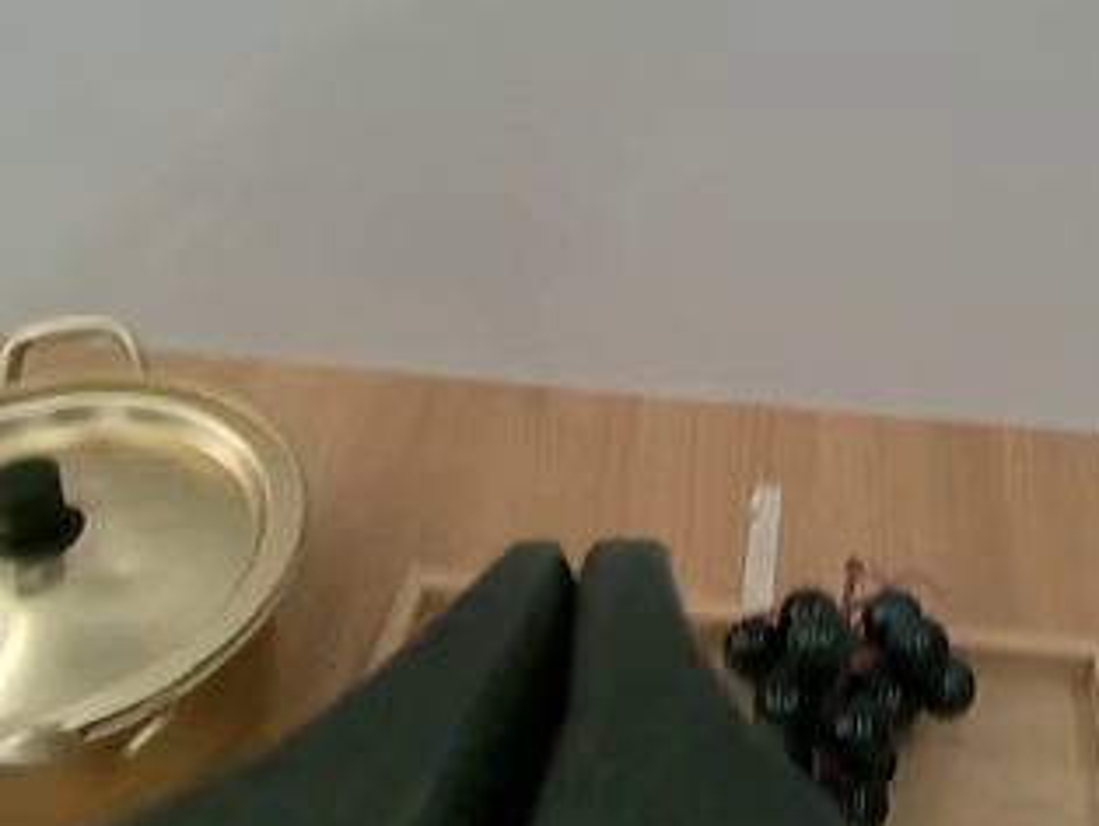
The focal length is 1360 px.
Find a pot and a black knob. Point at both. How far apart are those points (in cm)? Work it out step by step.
Pot: at (8, 614), depth ~ 41.0 cm
Black knob: at (22, 491), depth ~ 41.9 cm
Difference across the image ~ 3.6 cm
Depth difference = 41.9 - 41.0 = 0.9 cm
Distance = sqrt(difference across the image**2 + depth difference**2) = sqrt(3.6**2 + 0.9**2) = 3.7 cm
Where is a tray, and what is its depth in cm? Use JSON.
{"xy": [1020, 806], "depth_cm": 44.4}
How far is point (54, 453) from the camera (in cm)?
47.6
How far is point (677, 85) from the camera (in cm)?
55.7
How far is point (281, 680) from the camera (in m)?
0.48
